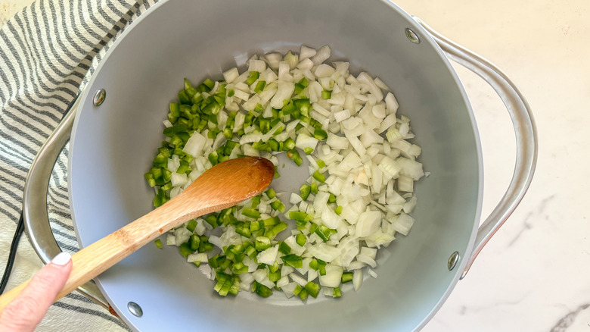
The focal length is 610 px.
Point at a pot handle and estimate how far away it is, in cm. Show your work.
Position in the image: (520, 133)
Endpoints: (479, 55), (513, 210)
Span in the image = √((513 − 479)² + (210 − 55)²) = 159 px
True span ≈ 10.2 cm
Depth = focal length × true span / span in the image = 610 × 10.2 / 159 = 39.1 cm
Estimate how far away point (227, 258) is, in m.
0.46
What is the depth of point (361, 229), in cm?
45.4
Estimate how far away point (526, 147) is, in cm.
39.4
